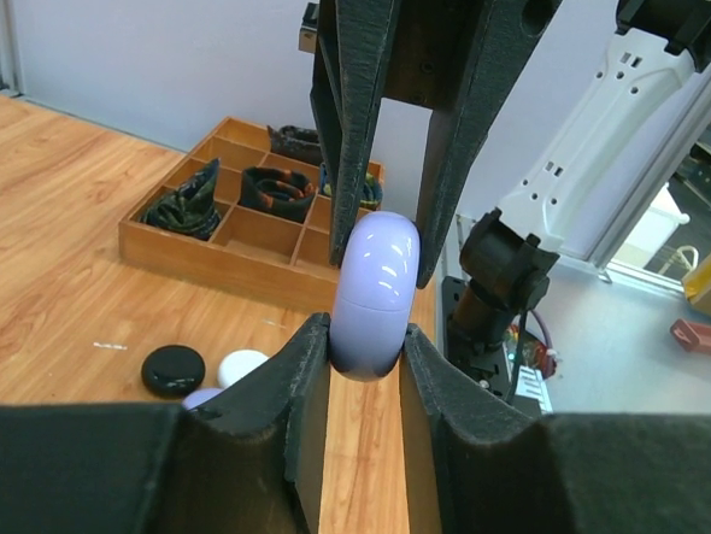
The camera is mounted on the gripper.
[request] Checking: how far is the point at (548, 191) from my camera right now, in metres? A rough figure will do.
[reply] 0.43 m or so.
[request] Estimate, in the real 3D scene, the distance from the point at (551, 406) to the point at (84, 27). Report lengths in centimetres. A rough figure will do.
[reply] Close to 84 cm.
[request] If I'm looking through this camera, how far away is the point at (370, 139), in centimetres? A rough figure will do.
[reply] The point at (370, 139) sits about 13 cm away.
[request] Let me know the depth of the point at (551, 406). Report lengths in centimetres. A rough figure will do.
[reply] I'd say 49 cm.
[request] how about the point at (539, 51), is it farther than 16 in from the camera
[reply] Yes.
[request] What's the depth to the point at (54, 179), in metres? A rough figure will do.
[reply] Around 0.57 m.
